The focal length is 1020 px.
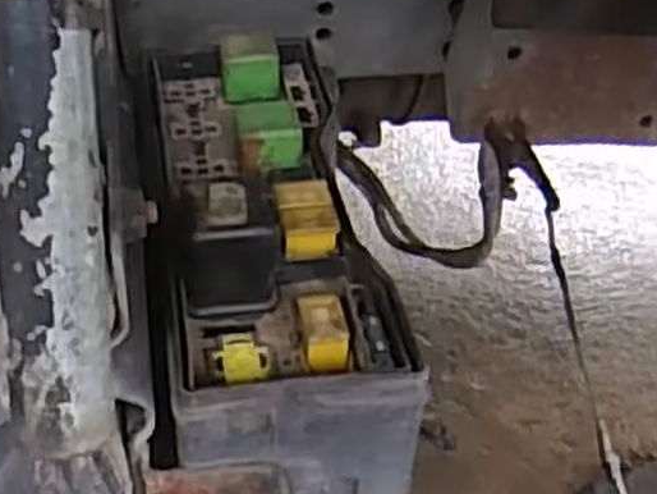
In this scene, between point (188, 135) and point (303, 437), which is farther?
point (188, 135)

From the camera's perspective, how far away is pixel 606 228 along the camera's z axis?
1.587 metres

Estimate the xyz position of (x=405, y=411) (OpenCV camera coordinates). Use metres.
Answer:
(0.026, 0.056, 0.353)

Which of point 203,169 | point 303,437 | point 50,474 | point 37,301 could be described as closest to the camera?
point 37,301

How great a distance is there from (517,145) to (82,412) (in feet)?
1.526

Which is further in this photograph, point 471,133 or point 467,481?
point 467,481

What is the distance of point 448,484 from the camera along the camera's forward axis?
112.5cm

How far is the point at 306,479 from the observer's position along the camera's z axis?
0.362 meters

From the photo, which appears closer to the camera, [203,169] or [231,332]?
[231,332]

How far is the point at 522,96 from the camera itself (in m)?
0.645

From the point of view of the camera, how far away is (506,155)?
2.053 ft

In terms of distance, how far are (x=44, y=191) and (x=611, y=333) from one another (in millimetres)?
1242

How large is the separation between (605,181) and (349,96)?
863 mm

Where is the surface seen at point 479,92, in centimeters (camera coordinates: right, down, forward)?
(9.4, -9.6, 63.8)

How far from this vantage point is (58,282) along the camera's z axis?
193mm

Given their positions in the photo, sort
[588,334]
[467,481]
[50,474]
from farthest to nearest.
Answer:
[588,334] → [467,481] → [50,474]

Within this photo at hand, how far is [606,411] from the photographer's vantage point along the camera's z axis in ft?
3.944

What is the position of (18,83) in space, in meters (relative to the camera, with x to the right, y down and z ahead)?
(-0.056, -0.030, 0.182)

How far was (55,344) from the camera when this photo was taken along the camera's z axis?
196mm

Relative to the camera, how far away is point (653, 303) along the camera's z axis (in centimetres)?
150.1

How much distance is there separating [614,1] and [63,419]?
0.569 metres

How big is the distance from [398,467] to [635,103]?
38.6 centimetres

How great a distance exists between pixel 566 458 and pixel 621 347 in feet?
0.758
